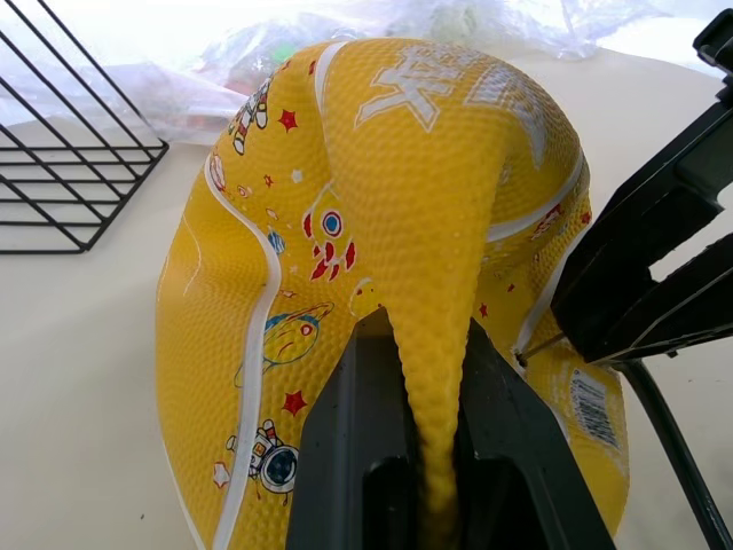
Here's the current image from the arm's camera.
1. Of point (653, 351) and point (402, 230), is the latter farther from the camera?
No
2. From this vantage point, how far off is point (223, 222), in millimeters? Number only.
134
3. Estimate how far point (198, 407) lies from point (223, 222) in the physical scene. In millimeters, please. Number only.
54
